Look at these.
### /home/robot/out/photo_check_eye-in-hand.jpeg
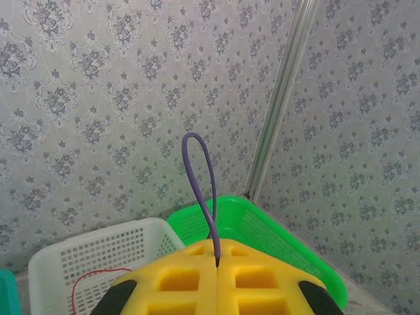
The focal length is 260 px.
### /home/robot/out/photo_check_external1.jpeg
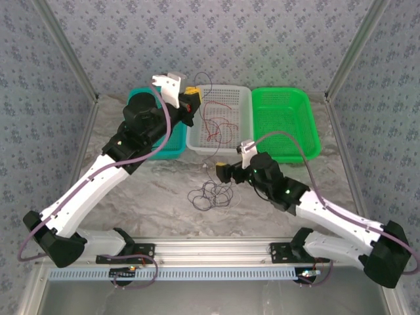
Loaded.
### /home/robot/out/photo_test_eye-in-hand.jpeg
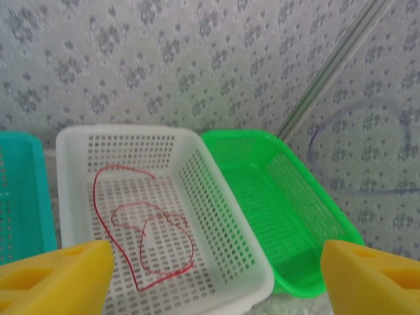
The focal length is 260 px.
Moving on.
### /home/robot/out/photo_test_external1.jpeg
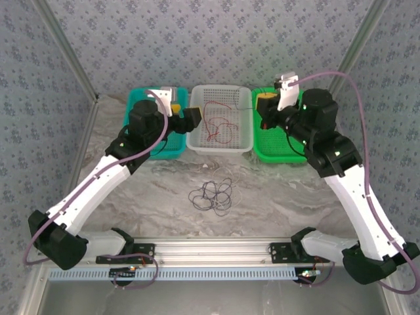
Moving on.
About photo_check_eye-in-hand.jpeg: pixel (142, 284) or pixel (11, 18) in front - pixel (142, 284)
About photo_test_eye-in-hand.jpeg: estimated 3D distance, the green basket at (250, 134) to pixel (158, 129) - 24.3 cm
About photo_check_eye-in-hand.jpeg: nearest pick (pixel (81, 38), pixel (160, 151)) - pixel (81, 38)
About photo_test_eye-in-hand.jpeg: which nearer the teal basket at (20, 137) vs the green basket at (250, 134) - the teal basket
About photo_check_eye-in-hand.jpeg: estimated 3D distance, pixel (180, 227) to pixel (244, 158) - 34.0 cm
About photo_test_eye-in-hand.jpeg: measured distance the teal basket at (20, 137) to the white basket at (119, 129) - 14.8 cm
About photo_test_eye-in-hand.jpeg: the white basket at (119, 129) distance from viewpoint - 46.6 cm
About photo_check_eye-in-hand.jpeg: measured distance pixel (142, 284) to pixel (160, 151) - 58.4 cm
